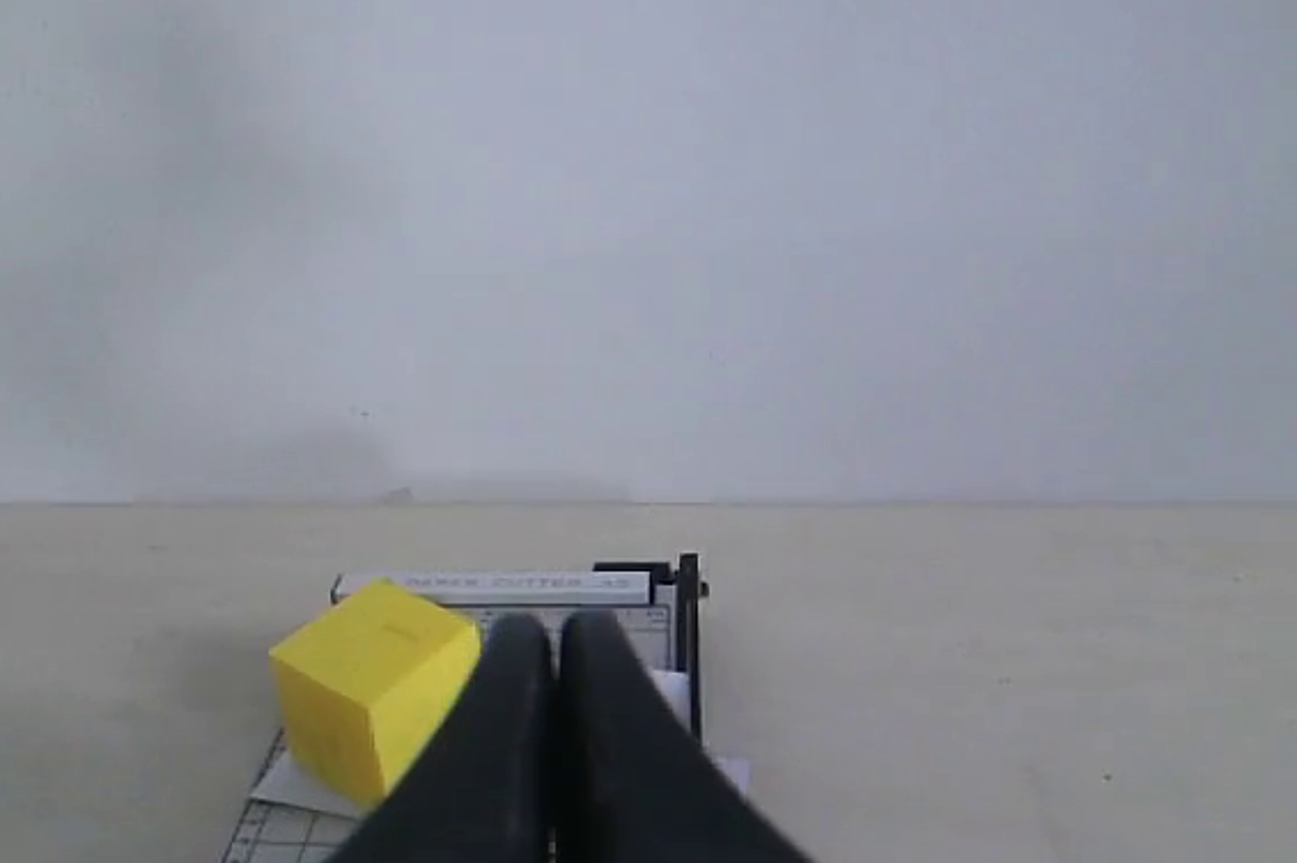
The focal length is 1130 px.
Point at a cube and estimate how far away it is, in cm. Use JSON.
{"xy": [370, 678], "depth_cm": 43.5}
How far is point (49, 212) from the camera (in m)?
0.672
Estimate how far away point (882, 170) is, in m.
0.604
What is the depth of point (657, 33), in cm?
58.4
